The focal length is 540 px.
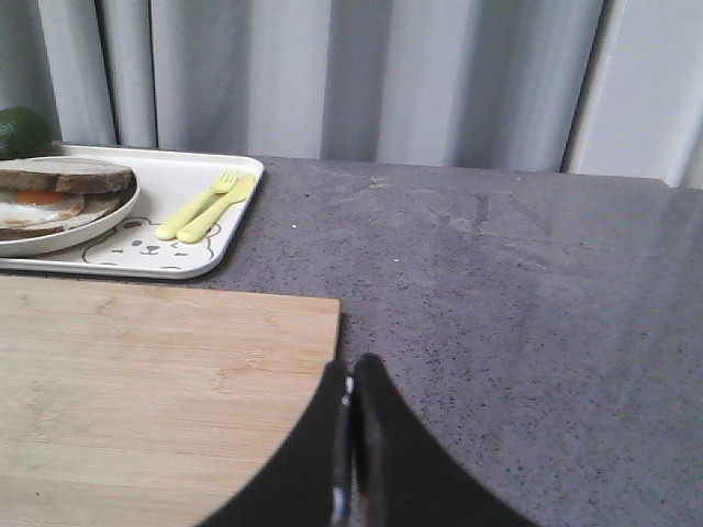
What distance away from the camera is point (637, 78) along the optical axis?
0.65 m

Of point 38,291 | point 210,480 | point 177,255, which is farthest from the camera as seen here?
point 177,255

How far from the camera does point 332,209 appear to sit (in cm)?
59.8

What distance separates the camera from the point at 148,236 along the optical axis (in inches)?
20.57

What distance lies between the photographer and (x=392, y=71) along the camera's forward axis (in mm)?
693

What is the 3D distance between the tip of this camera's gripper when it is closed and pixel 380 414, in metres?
0.03

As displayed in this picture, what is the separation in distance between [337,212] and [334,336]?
9.07 inches

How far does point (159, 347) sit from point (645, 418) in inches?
12.73

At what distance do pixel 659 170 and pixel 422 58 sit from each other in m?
0.34

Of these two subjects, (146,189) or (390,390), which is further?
(146,189)

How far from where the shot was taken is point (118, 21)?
0.66 meters

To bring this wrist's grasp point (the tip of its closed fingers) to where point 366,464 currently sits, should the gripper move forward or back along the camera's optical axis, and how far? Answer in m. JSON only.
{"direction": "back", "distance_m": 0.037}

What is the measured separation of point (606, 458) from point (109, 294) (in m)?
0.36

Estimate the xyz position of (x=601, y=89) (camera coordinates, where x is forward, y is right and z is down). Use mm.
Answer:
(658, 305, -195)

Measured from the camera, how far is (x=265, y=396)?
33.3 cm

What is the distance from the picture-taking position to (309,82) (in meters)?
0.70

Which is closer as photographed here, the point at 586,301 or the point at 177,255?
the point at 586,301

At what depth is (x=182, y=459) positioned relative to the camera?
292 millimetres

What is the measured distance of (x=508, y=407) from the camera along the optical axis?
1.170 ft

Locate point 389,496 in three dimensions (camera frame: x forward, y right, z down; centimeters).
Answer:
(6.6, 0.5, 3.0)

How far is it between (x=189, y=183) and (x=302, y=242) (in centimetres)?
18.1

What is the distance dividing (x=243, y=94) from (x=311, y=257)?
1.110ft

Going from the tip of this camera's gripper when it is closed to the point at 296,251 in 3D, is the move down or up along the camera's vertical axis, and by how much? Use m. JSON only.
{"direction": "up", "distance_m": 0.031}

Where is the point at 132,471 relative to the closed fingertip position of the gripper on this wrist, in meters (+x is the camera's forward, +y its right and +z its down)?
(0.168, -0.116, 0.083)

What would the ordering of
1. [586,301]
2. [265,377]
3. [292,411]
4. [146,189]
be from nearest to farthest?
[292,411], [265,377], [586,301], [146,189]

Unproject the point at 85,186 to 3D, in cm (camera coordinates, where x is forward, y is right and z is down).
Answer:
(50.1, -24.2, -6.0)

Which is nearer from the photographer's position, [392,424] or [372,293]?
[392,424]
